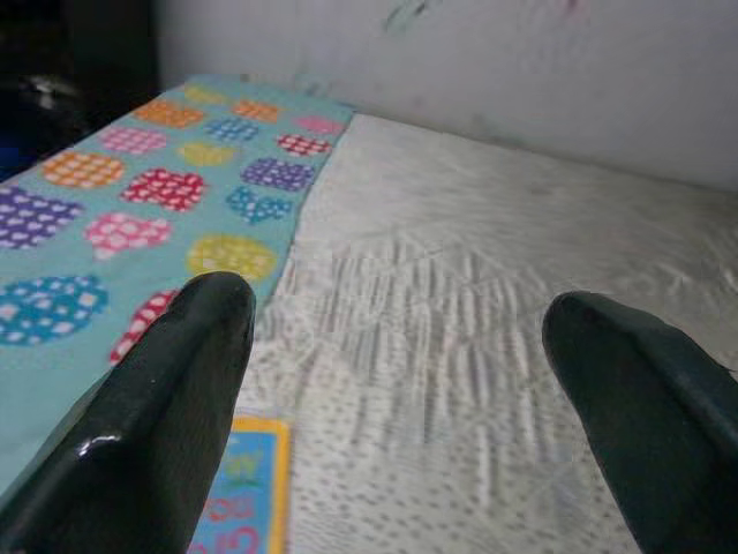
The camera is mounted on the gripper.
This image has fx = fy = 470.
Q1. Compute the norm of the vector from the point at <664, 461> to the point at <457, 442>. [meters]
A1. 0.483

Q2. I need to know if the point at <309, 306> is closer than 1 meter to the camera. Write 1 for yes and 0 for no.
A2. 1

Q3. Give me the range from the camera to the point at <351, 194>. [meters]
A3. 0.957

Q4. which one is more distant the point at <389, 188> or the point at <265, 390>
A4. point at <389, 188>

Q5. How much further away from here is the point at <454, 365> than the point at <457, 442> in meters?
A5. 0.097

